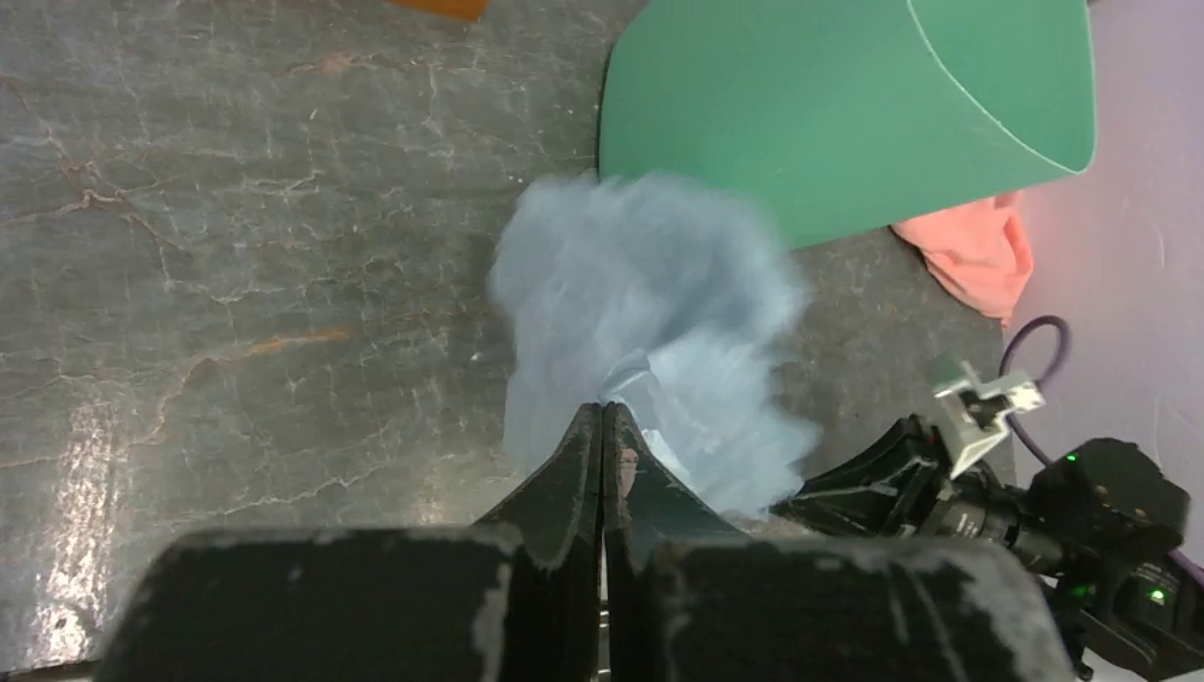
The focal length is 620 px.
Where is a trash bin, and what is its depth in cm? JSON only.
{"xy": [883, 110], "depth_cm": 29.2}
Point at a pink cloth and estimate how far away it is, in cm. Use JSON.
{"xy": [971, 240], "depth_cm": 70.9}
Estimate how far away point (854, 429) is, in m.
0.604
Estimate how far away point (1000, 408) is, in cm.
38.6
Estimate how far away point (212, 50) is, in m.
0.339
